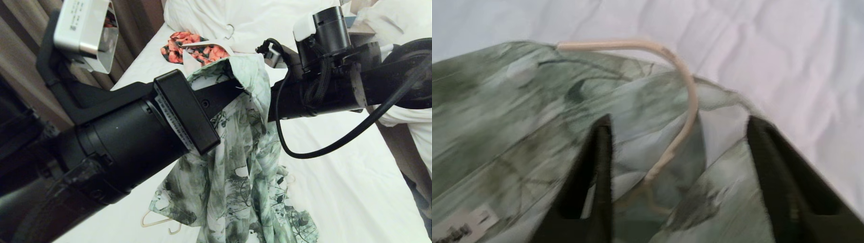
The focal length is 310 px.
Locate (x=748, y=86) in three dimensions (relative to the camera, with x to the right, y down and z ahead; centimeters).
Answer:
(10.2, -3.5, 30.6)

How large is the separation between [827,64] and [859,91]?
36mm

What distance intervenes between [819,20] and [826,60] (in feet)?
0.128

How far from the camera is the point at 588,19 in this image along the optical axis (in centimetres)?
39.9

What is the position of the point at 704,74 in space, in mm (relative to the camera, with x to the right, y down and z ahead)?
(60, -50, 327)

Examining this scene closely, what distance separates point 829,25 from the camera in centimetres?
28.0

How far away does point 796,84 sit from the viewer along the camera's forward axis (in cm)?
28.7

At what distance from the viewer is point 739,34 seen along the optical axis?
1.039 feet

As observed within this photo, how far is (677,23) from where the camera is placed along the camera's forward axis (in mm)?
351

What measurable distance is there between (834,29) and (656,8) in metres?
0.189

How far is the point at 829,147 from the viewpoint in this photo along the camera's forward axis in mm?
272

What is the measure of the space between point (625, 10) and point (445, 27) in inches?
13.50

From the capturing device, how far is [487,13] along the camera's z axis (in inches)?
19.20

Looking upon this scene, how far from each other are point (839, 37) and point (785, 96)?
0.227ft

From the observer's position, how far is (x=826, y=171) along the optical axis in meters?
0.279

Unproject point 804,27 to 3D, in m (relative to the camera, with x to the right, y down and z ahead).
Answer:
(0.149, -0.090, 0.291)

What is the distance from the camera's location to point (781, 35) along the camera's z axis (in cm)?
29.9

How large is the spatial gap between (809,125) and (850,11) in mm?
109
